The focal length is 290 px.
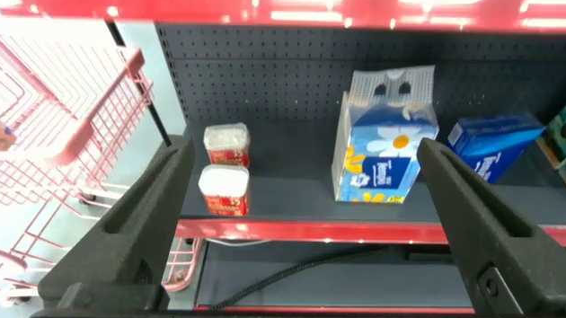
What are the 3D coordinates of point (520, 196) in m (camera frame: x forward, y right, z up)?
(0.640, 0.511, -0.080)

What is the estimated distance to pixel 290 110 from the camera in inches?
30.73

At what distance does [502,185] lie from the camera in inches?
25.90

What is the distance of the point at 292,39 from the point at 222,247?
703 millimetres

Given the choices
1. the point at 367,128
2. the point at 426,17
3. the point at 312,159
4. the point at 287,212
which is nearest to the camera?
the point at 426,17

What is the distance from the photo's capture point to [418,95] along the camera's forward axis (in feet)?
1.597

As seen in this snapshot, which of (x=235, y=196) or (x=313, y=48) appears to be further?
(x=313, y=48)

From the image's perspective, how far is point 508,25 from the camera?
0.268 metres

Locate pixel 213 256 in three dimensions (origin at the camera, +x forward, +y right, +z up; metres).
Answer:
(0.984, -0.230, -0.323)

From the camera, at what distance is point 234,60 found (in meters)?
0.680

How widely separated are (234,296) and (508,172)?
2.603ft

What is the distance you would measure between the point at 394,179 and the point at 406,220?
0.098 metres

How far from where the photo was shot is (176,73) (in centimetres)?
70.7

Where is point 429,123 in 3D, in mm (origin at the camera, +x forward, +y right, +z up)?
(470, 232, 56)

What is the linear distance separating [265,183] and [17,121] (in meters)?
0.620

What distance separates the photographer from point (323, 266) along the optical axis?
962mm

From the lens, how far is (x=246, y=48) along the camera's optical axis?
658 mm

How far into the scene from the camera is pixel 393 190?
57.8 centimetres

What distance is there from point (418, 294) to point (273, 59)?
0.799 metres

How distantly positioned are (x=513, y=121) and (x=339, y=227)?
1.247 ft

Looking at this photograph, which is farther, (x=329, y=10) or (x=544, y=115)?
(x=544, y=115)

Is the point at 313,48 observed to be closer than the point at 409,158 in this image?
No

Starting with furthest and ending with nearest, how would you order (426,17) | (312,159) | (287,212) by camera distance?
(312,159) → (287,212) → (426,17)
